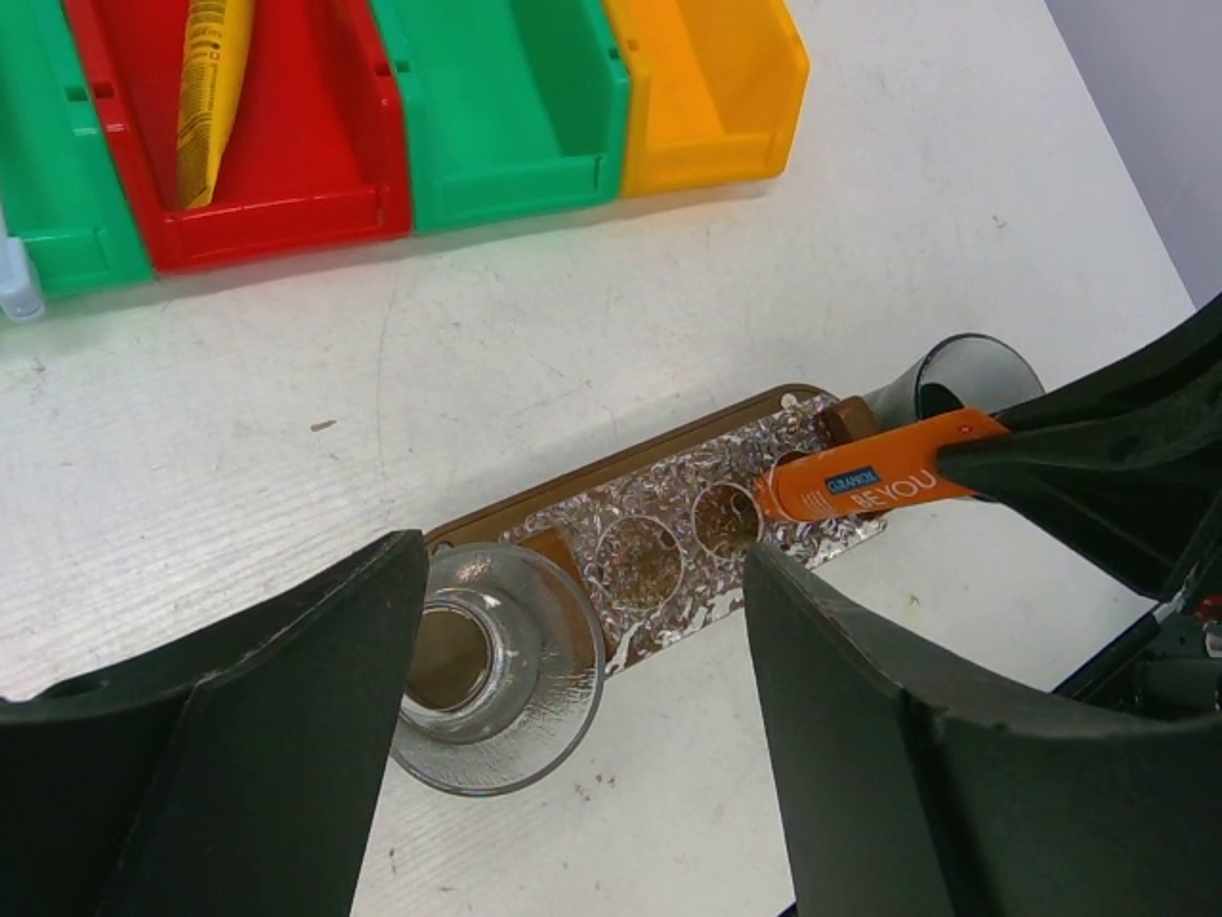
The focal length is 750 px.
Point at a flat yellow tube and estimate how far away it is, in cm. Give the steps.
Position in the image: (210, 86)
Opposite edges: (181, 100), (237, 107)
Apparent span = sqrt((237 - 181)**2 + (107 - 100)**2) = 56 px
Real span ~ 2.5 cm
Depth = focal length * real span / apparent span = 750 * 2.5 / 56 = 33.5 cm
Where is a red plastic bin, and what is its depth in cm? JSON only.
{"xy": [287, 211], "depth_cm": 34.8}
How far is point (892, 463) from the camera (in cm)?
29.0
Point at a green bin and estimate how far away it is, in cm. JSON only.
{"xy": [58, 270], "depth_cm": 31.9}
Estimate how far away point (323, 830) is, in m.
0.10
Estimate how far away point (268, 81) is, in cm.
39.4
